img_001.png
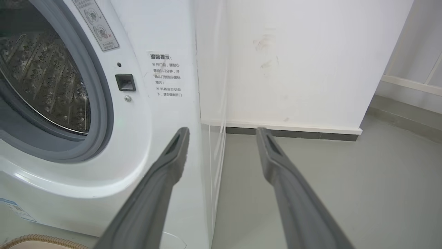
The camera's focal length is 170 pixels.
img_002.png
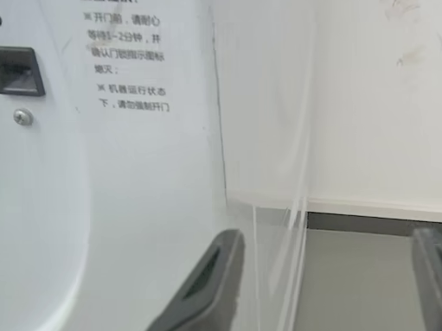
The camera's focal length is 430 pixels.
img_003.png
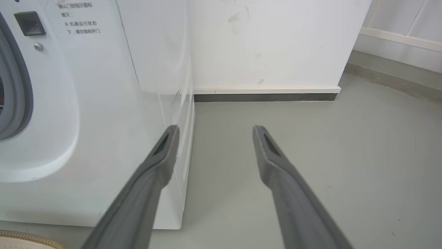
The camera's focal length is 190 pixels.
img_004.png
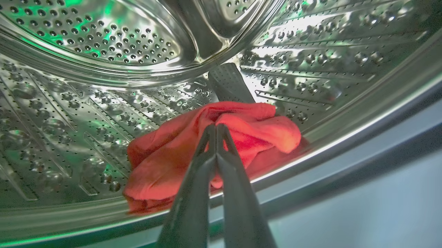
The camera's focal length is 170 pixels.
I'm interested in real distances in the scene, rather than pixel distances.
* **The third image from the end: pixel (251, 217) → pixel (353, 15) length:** 22.2 inches
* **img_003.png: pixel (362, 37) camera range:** 47.0 inches
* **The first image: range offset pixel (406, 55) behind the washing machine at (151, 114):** 31.0 inches
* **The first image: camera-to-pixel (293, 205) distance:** 2.6 inches
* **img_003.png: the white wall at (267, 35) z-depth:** 28.5 inches
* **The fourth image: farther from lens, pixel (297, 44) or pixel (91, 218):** Pixel (297, 44)
